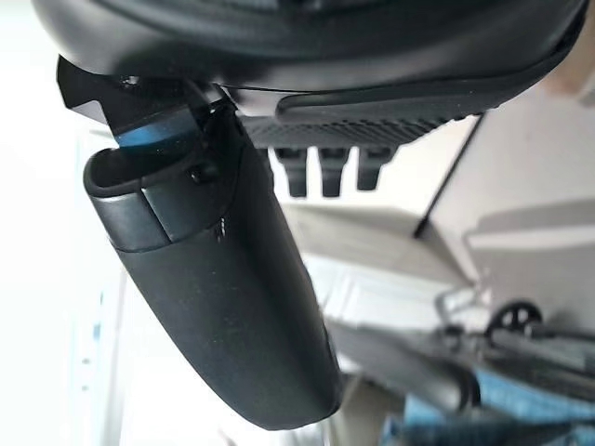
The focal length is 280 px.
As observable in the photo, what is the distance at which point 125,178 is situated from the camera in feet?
0.197

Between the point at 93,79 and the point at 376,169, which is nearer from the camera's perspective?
the point at 93,79

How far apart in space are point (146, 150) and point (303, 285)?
53 mm

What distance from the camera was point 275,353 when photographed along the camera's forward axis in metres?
0.079

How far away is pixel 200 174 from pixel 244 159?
0.040ft

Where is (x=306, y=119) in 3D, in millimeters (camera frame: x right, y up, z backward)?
(2, 28, -70)

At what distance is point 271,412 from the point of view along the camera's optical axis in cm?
8.8

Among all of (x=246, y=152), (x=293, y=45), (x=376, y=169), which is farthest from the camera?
(x=376, y=169)

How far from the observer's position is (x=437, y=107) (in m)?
0.066

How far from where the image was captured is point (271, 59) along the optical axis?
49 millimetres

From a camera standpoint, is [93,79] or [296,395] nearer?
[93,79]

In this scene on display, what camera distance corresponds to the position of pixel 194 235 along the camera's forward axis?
0.063 metres

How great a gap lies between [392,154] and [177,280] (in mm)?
105

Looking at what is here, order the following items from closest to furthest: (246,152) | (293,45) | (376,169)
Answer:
1. (293,45)
2. (246,152)
3. (376,169)

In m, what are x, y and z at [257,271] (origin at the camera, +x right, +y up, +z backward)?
(-0.010, -0.010, -0.070)

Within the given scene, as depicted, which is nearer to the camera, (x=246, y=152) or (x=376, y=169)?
(x=246, y=152)

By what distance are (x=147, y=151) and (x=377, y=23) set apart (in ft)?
0.165

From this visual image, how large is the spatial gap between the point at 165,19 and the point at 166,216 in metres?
0.035

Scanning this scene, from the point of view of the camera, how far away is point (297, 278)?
80mm

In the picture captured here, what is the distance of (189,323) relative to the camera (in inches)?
2.90

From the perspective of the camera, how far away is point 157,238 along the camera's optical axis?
0.063 metres

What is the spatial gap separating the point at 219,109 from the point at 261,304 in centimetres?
4.8

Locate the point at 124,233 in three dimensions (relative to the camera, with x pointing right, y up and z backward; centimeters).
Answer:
(-3.9, 0.0, -6.3)
